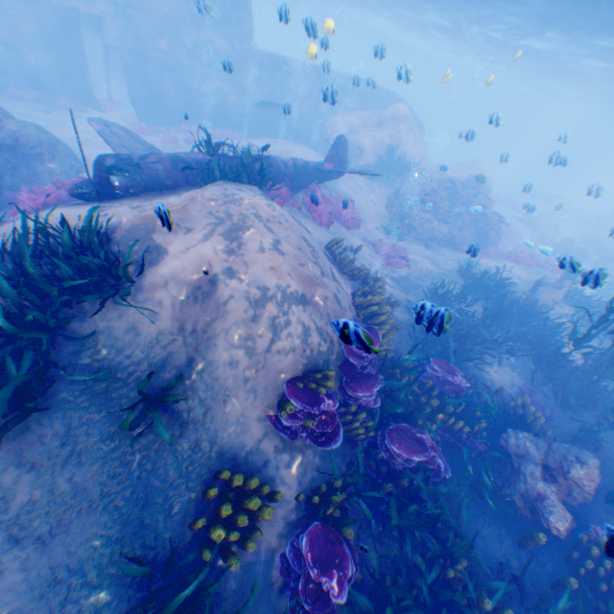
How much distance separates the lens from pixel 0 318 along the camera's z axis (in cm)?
414

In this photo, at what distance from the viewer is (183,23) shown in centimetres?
2281

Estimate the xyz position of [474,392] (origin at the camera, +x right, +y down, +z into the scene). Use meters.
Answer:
(4.93, 2.53, 9.05)

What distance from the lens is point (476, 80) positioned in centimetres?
5791

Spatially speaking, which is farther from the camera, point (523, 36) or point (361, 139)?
point (523, 36)

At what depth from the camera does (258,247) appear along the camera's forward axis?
6.05m

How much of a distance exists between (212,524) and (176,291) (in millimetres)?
3631

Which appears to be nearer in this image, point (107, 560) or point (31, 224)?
point (107, 560)

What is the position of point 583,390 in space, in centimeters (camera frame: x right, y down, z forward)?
(816, 247, 905)

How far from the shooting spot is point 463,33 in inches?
1166

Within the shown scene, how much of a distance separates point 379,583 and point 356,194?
17.1 m

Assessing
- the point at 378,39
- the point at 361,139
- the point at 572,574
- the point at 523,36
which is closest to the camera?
the point at 572,574

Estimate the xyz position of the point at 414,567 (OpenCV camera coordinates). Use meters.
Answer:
(1.92, 4.64, 5.47)

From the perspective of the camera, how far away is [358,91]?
1093 inches

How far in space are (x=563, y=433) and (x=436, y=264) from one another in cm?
901

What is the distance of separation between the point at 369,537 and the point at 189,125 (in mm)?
28531

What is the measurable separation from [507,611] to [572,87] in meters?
53.3

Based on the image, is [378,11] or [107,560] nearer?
[107,560]

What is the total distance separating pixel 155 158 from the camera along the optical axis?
315 inches

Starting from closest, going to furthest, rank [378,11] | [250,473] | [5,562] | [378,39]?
[5,562], [250,473], [378,11], [378,39]

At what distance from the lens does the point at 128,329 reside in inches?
202

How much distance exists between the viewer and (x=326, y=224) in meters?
11.8

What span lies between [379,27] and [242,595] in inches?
2179
